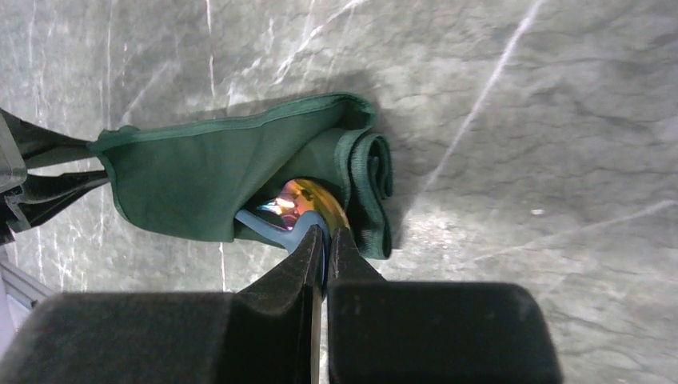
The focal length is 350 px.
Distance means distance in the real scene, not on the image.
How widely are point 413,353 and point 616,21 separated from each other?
160 millimetres

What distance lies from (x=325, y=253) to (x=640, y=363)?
5.98 inches

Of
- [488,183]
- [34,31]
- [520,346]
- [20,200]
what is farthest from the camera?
[34,31]

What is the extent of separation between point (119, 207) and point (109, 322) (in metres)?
0.295

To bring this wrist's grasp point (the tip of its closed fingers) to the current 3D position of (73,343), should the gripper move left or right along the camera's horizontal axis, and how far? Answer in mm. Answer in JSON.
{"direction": "left", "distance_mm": 19}

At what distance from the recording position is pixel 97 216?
14.65 inches

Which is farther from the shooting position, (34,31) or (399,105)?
(34,31)

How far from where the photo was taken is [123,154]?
0.864 ft

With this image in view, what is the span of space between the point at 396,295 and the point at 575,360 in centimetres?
18.4

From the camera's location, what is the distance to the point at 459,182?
17.3 centimetres

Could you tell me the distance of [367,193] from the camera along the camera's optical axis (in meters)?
0.172

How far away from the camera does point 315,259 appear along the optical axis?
0.103 metres

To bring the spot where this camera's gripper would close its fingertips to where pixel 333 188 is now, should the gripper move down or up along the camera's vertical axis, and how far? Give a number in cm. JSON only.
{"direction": "up", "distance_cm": 2.0}

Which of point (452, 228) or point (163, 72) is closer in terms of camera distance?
point (452, 228)

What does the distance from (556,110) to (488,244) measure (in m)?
0.069

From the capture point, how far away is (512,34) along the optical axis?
0.147m

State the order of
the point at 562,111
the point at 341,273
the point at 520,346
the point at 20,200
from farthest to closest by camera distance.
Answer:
the point at 20,200
the point at 562,111
the point at 341,273
the point at 520,346

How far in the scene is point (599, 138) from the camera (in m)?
0.141

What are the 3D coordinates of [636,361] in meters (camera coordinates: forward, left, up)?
(0.153, -0.130, -0.076)

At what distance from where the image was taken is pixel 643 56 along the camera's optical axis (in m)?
0.129

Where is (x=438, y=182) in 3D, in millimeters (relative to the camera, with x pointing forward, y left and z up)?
(179, -48, 4)

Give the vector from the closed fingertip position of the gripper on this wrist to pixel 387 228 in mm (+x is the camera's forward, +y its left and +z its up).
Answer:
(35, -28, -2)

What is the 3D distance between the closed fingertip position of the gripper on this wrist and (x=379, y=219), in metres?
0.038

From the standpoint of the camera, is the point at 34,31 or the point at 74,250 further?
the point at 74,250

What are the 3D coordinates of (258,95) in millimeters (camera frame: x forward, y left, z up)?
(223, 56, 61)

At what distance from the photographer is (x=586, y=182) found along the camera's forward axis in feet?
0.481

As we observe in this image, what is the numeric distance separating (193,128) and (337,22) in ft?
0.389
